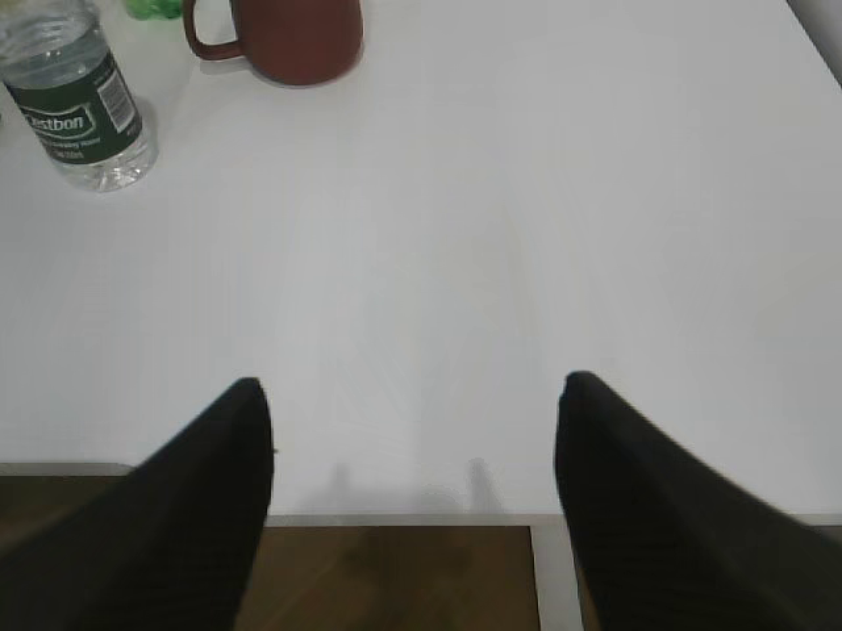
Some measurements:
What is the position of the bottle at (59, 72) relative to the gripper's fingertip point, as x, y, z in mm with camera axes x right, y down, z forward?
(-179, -134, 201)

If the gripper's fingertips are the origin and the axes are the camera's (x right, y down, z forward), what are the red mug's coordinates in mm?
(-77, -181, 285)

